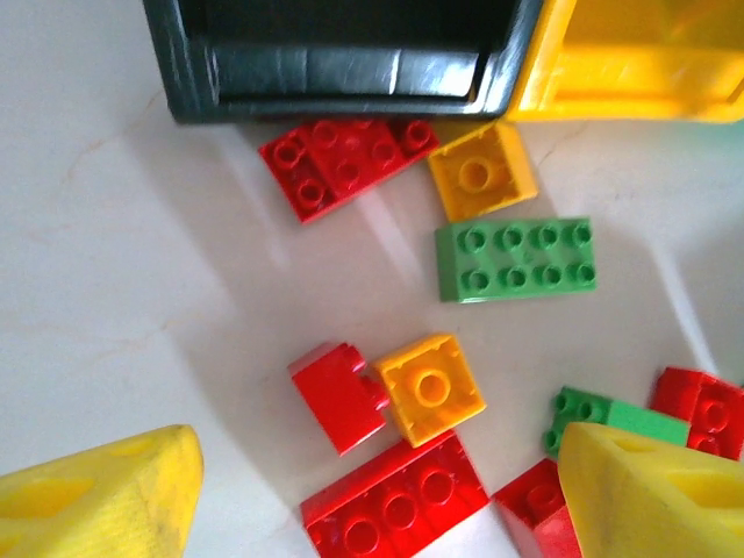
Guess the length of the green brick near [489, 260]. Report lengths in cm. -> 6.5 cm.
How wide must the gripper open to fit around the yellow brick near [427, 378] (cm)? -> 3.3 cm.
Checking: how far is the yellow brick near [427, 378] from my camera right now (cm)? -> 17.3 cm.
